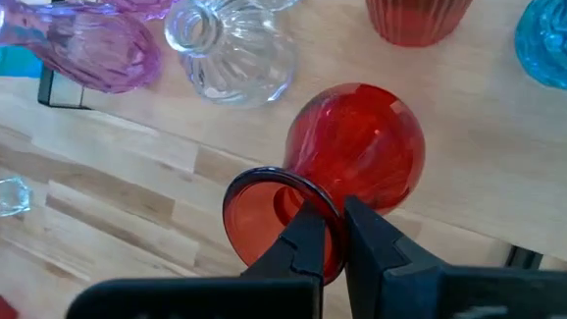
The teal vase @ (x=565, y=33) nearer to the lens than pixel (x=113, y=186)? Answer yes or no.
Yes
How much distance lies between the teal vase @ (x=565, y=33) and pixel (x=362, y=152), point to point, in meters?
0.105 m
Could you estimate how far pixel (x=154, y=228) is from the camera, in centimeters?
45.6 cm
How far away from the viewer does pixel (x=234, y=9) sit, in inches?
7.0 in
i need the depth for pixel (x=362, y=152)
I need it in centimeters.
11.5 cm
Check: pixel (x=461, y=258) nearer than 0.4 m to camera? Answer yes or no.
Yes
